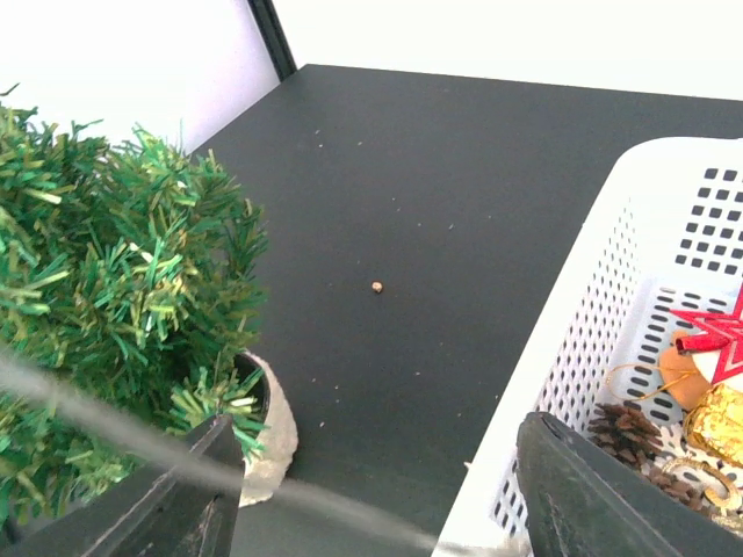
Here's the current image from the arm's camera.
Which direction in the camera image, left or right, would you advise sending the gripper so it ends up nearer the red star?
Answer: right
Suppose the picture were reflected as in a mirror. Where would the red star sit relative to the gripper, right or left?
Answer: left
